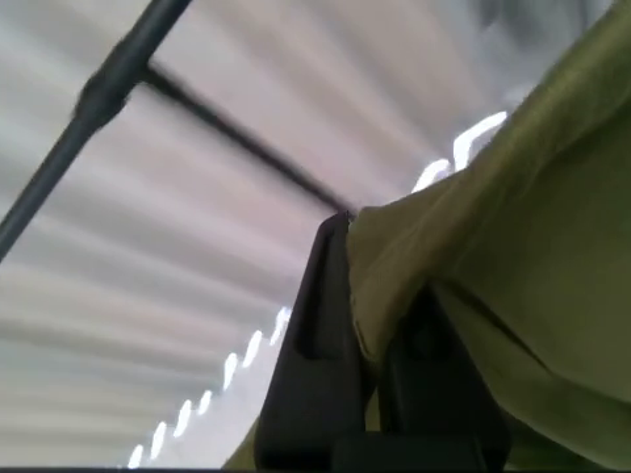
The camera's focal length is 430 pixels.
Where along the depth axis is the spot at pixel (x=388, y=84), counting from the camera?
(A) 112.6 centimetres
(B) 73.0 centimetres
A
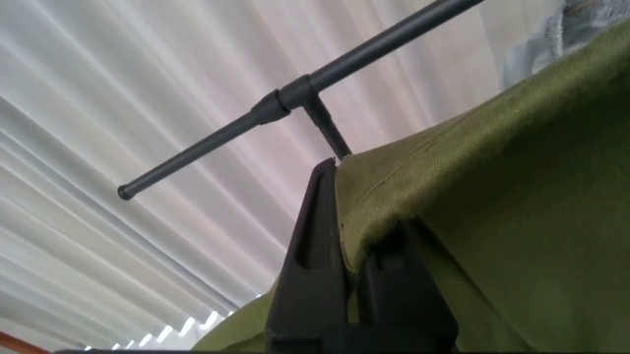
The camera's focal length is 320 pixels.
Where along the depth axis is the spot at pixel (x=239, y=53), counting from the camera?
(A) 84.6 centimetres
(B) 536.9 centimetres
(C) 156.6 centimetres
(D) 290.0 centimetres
A
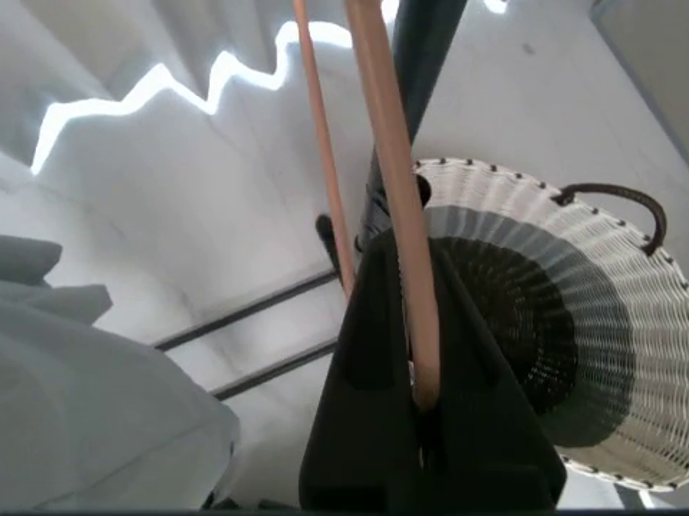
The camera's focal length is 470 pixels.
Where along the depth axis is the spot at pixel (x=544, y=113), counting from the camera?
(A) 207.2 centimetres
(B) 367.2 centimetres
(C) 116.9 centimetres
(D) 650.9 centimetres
C
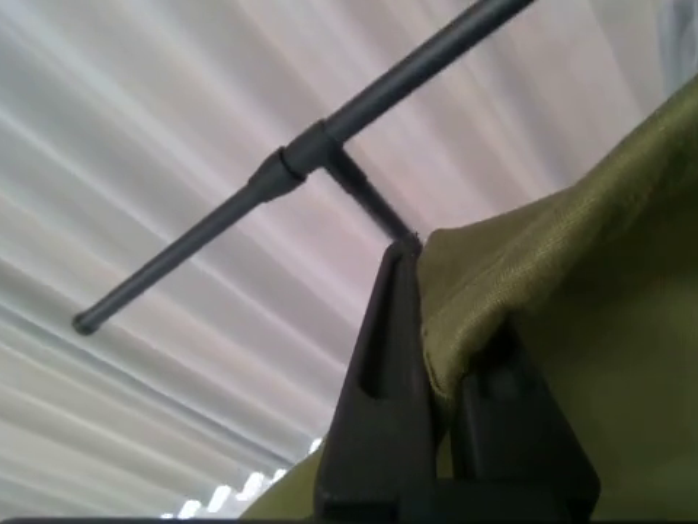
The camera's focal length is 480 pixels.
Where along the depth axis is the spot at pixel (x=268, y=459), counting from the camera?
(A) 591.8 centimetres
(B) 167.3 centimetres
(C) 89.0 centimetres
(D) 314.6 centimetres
B
